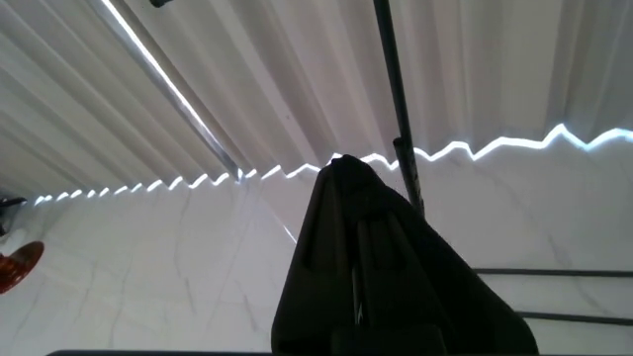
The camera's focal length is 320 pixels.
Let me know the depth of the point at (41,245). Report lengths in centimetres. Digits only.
205.7
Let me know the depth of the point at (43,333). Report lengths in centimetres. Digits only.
160.0
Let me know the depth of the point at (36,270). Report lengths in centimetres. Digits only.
194.3
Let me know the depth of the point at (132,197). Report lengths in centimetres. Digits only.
203.9
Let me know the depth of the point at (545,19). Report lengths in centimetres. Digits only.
99.0
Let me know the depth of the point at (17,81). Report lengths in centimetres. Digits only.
154.4
